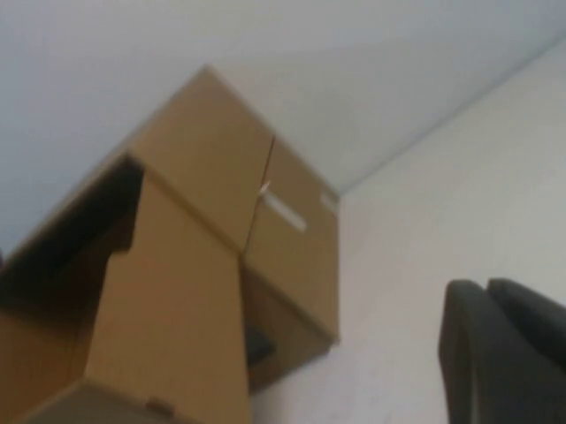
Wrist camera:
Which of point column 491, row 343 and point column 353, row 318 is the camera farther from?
point column 353, row 318
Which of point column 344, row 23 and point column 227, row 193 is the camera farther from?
point column 344, row 23
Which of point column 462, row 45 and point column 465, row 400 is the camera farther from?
point column 462, row 45
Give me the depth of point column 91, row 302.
around 644 mm
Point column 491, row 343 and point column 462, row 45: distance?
around 712 mm
